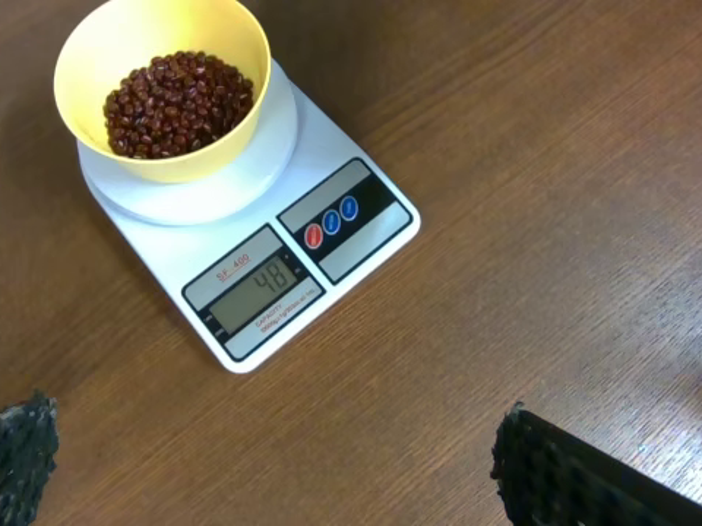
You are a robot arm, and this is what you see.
Question: How far ahead, along the approach direction, is the bowl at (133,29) from the gripper fingers? A rough figure will do. Reply in plain English.
Answer: I'd say 0.25 metres.

Question: to reach the scale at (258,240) do the jaws go right?
Answer: no

Question: Is the red round button positioned to the left or right of the gripper in this frame? Reply in plain English.
Answer: That's right.

Question: Could you estimate how far the red round button is from the camera? A rough figure will do. Reply in plain English.
Answer: The depth is 0.29 metres.

Question: Work out how far left or right the bowl is from the claw. A rough figure will do. Reply in plain English.
Answer: For the bowl: 0.09 metres left.

Question: up or down in the picture so the gripper points at the bowl
Reply in plain English.
Answer: Looks like up.

